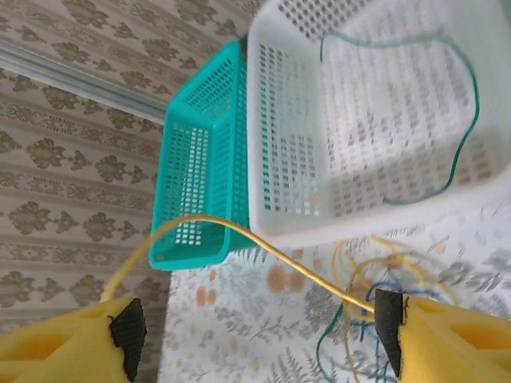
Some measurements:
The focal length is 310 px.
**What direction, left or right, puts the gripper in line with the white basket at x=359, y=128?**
right

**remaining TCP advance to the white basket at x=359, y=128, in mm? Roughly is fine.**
Looks like 318 mm.

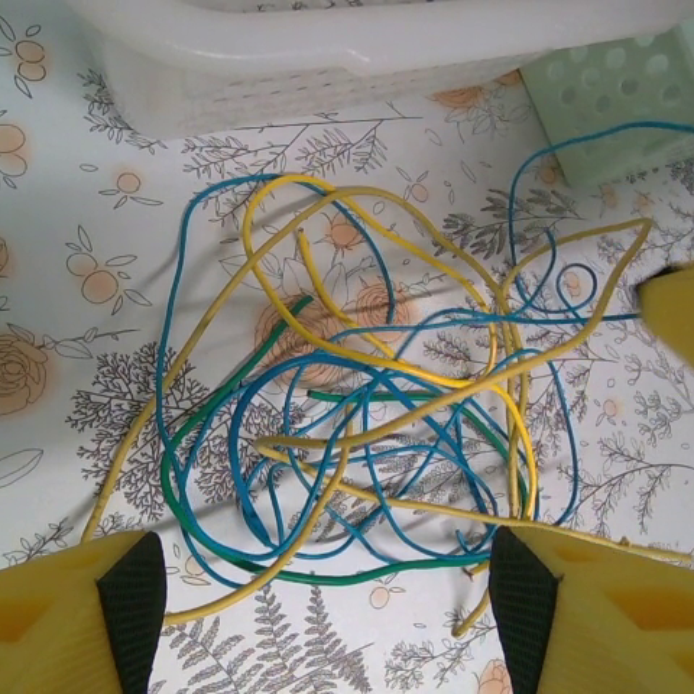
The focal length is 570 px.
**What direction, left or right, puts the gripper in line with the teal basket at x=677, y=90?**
right

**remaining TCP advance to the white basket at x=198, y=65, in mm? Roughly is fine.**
Looks like 60 mm.

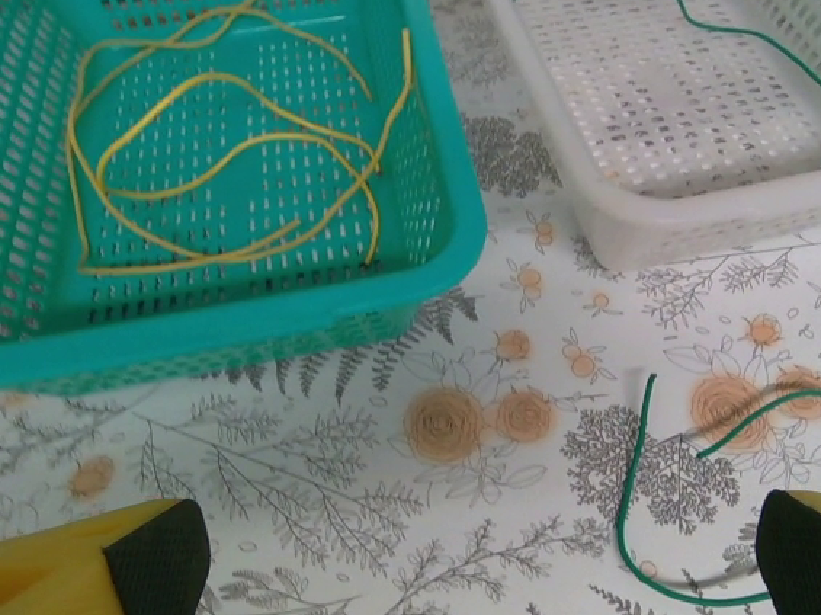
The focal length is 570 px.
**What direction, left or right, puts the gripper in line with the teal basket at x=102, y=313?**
left

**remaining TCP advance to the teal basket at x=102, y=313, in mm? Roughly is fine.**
Looks like 212 mm.

